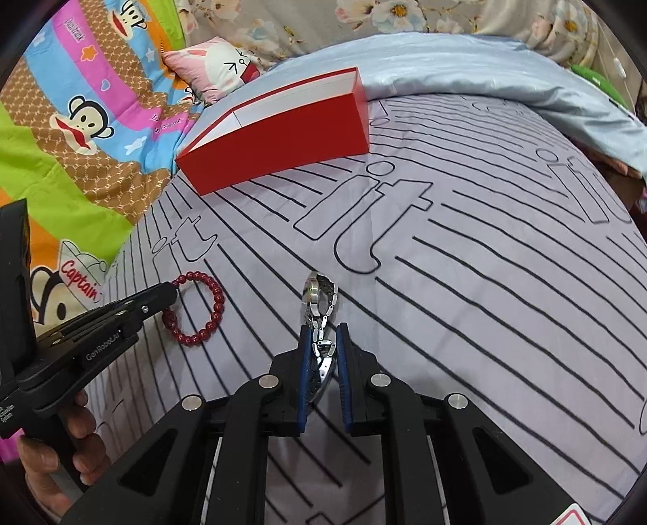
Query: i need the depth for the silver wristwatch near [318, 294]
Result: The depth of the silver wristwatch near [318, 294] is 143 mm.
Query: How far is pixel [328, 207] from me, looking through this camera?
Result: The camera's distance to pixel [328, 207] comes out to 196 mm.
Query: From the camera, how far is pixel [144, 291]?
Result: The camera is separated from pixel [144, 291] by 157 mm.
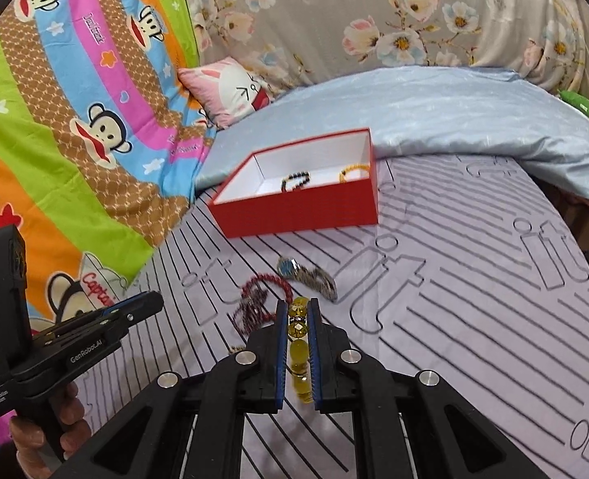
Query: i need the depth for the pale blue quilt near [440, 110]
Result: The depth of the pale blue quilt near [440, 110] is 468 mm.
Query: How far is the red box near [297, 212] from me, looking through this camera?
Result: The camera's distance to the red box near [297, 212] comes out to 320 mm.
Query: From the camera, how far is the grey striped bedspread near [480, 319]?
Result: The camera is separated from the grey striped bedspread near [480, 319] by 166 mm.
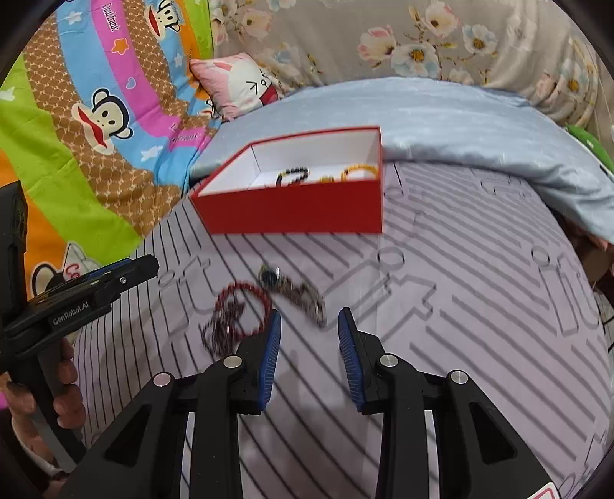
Query: i need the depth for pixel [204, 118]
Result: The depth of pixel [204, 118] is 649 mm.
Query: How far is the box near [296, 213] from me, looking through this camera?
Result: The camera's distance to the box near [296, 213] comes out to 250 mm.
Query: From the camera, how far is pixel [404, 187]?
Result: The camera is separated from pixel [404, 187] by 294 mm.
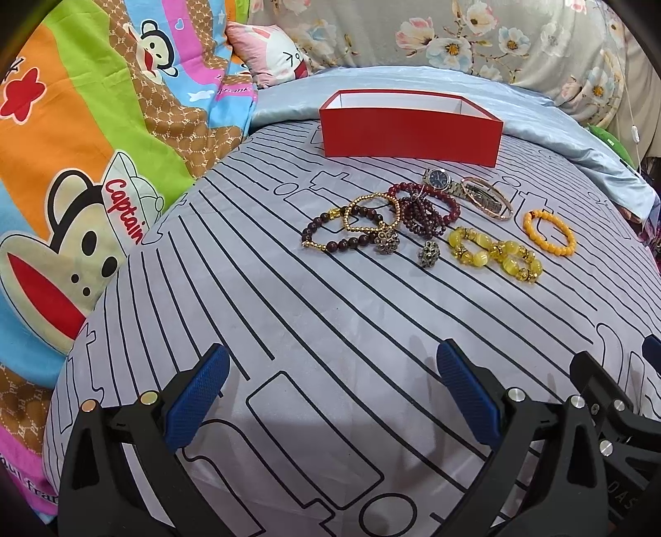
Query: i need the depth for the grey line-patterned bedsheet near [288, 313]
Result: The depth of the grey line-patterned bedsheet near [288, 313] is 155 mm.
Query: How far is the red box near [410, 129] from me, looking through this camera?
Result: The camera's distance to the red box near [410, 129] comes out to 258 mm.
Query: From the camera, how far is the wristwatch near [440, 179]?
Result: The camera is separated from the wristwatch near [440, 179] by 228 mm.
